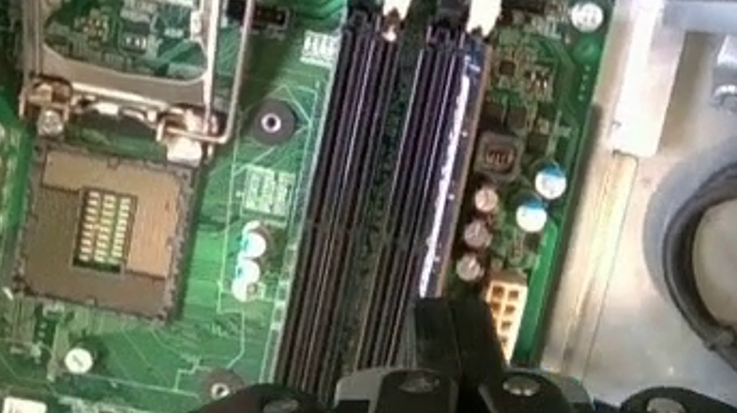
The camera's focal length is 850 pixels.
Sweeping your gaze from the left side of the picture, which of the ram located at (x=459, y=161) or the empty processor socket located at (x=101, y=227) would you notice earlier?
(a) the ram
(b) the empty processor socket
(b)
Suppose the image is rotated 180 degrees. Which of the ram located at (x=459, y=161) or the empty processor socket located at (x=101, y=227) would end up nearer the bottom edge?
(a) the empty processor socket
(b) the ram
(b)
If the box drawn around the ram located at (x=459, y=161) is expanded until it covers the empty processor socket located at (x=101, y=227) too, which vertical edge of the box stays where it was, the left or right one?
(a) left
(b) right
(b)
